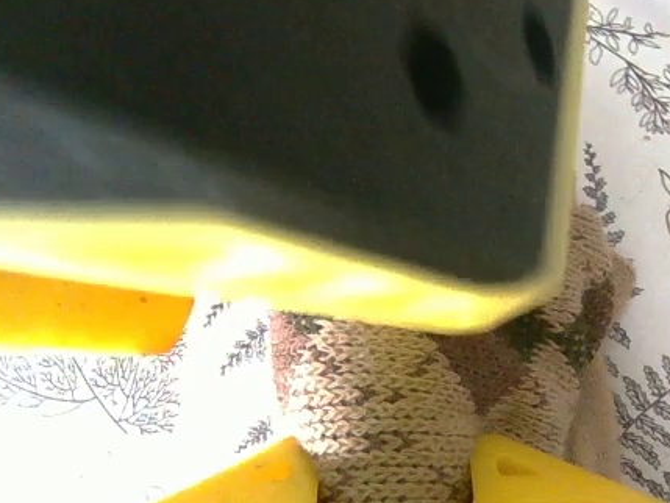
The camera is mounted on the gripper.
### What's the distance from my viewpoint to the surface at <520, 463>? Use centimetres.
8.0 centimetres.

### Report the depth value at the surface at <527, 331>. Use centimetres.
9.2 centimetres.

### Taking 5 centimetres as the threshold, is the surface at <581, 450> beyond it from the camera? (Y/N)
Y.

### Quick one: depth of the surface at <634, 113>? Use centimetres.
12.9 centimetres.

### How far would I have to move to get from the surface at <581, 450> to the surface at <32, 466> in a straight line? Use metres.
0.127 metres.

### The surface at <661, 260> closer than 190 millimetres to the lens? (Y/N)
Y.

